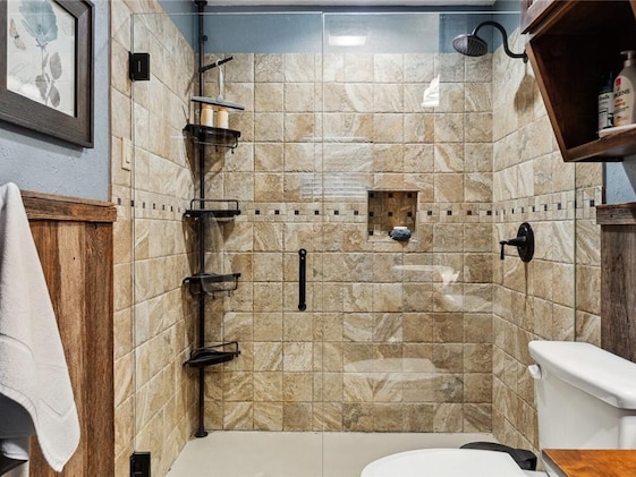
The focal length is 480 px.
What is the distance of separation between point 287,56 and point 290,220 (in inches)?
33.1

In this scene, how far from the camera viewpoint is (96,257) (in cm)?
158

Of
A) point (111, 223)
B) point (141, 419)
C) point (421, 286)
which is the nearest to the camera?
point (111, 223)

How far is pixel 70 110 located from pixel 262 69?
1253mm

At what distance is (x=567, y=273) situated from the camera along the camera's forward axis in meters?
1.91

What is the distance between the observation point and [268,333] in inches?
97.8

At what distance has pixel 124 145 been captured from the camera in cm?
187

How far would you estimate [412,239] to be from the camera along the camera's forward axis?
2.36 meters

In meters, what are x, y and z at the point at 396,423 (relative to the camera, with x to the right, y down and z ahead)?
(0.39, 0.93, 2.40)

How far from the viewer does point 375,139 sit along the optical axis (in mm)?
2402

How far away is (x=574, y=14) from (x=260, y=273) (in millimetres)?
1744

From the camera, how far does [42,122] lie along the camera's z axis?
1.28m

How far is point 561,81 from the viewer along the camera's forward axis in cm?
145

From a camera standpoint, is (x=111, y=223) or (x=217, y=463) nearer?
(x=111, y=223)

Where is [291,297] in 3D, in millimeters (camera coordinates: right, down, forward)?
(-132, 300, 2438)

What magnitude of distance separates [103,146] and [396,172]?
1.34 metres

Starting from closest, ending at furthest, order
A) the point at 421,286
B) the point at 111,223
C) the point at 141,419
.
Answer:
the point at 111,223 → the point at 141,419 → the point at 421,286

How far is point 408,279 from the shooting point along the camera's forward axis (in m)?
2.37

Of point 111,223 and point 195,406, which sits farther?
point 195,406

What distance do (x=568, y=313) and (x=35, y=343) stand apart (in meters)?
1.82

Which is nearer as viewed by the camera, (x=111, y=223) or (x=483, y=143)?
(x=111, y=223)

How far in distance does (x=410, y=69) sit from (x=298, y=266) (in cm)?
113

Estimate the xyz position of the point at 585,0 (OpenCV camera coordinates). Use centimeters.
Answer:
(68, -60, 121)
